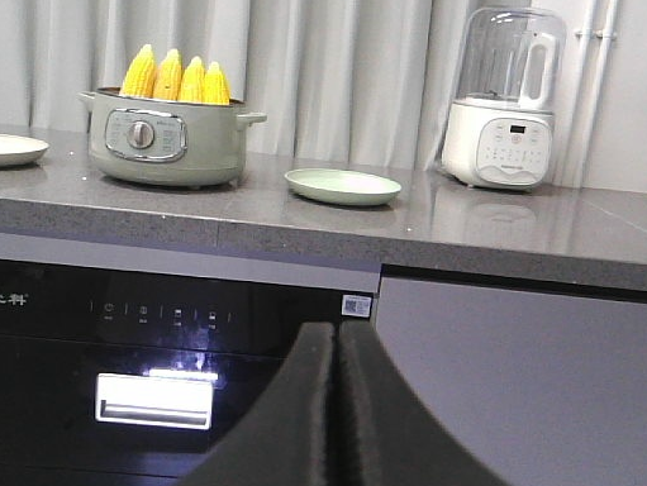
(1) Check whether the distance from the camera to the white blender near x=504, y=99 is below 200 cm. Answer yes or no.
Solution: Yes.
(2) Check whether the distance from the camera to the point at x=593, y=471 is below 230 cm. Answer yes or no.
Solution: Yes.
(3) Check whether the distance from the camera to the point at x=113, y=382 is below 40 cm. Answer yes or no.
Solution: No.
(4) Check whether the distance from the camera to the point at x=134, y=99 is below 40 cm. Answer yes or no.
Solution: No.
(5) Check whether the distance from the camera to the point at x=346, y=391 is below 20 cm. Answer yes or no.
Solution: Yes.
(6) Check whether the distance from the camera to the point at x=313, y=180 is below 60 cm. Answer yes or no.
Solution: No.
